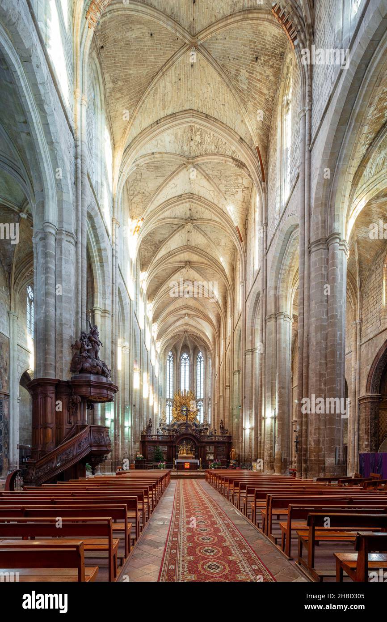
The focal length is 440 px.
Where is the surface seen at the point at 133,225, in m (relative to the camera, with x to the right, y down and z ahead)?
(-3.82, -5.48, 28.31)

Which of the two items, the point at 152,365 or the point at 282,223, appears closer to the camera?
the point at 282,223

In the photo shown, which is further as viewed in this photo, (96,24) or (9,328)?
(9,328)

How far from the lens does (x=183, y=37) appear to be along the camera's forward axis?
60.0 ft

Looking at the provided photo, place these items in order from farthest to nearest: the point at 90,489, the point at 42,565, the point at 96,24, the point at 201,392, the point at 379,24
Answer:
the point at 201,392 → the point at 96,24 → the point at 379,24 → the point at 90,489 → the point at 42,565

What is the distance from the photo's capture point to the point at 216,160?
2531 cm

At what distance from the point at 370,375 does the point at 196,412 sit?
2661cm

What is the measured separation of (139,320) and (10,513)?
2914 cm

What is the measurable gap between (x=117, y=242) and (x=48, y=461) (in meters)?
13.9

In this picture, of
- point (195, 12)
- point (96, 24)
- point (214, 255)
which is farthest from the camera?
point (214, 255)

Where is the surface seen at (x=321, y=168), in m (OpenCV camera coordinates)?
(3.68, -4.08, 12.71)

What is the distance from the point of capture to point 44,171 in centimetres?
1190

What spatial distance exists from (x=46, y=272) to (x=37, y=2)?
6.35m

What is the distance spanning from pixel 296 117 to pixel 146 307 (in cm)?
2602

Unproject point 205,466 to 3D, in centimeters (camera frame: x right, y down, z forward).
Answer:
(91, 1157, 3288)

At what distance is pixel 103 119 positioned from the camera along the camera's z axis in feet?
63.0

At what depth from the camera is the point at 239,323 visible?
3111 cm

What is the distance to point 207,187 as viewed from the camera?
27969 millimetres

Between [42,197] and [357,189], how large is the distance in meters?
9.74

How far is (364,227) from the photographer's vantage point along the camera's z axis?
20.4 metres

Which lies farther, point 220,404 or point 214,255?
point 220,404

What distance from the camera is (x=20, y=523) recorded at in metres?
3.79

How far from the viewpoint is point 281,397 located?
18.6 meters
